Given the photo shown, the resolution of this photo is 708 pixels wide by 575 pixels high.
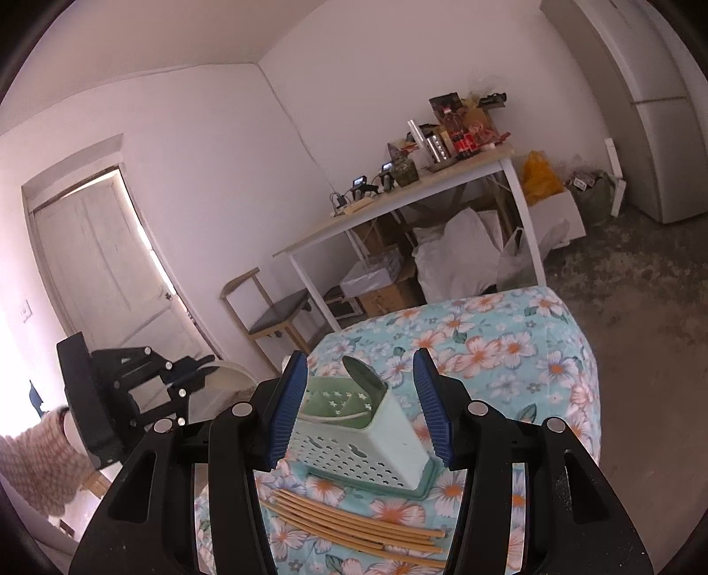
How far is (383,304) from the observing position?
1.403 m

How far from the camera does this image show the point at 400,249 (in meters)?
1.585

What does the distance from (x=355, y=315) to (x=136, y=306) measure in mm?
1537

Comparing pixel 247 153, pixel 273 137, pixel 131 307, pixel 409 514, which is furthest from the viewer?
pixel 273 137

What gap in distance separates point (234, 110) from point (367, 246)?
1713mm

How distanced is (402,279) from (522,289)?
0.921 metres

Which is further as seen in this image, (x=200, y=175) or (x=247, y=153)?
(x=247, y=153)

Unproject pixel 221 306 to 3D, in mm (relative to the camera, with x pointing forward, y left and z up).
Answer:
(1579, 895, -97)

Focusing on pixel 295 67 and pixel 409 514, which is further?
pixel 295 67

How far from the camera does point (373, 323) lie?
57.6 cm

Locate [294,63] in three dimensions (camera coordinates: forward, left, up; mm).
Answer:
(1861, 648, 2169)

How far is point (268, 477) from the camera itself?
323mm

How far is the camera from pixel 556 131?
1.250 m

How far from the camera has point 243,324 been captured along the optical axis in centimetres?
147.2

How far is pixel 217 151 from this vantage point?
5.457 ft

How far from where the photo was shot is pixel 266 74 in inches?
80.33

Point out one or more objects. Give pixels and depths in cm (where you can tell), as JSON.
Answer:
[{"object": "white door", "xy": [102, 266]}, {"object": "floral tablecloth", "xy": [509, 354], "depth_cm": 31.9}, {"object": "fridge", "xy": [655, 133]}, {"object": "cluttered side table", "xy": [398, 204], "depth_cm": 92.0}, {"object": "wooden chair", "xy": [270, 310]}]

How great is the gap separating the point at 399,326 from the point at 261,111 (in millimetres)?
2495
